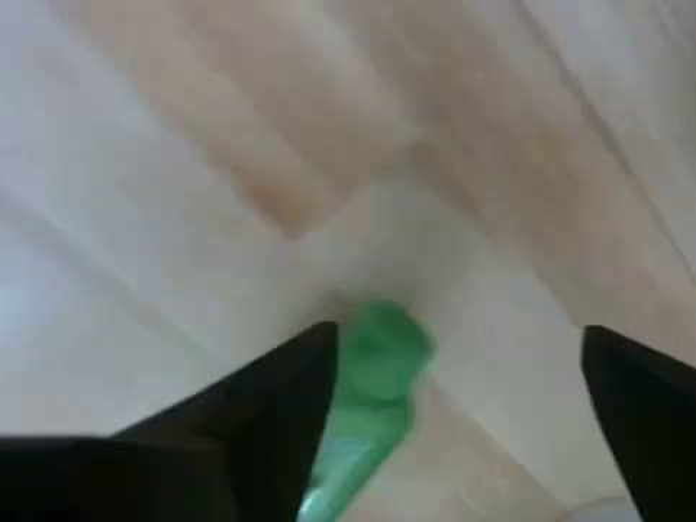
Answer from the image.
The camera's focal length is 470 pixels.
**Question:** Before approaching the small green bottle, how far must I move horizontally and vertically to be lined up in millimeters? Positive means right and down.
**Answer:** [-19, 7]

**Question:** How far in the gripper's pointing direction does the small green bottle lie beyond the fingertips in millimeters?
**Answer:** 11

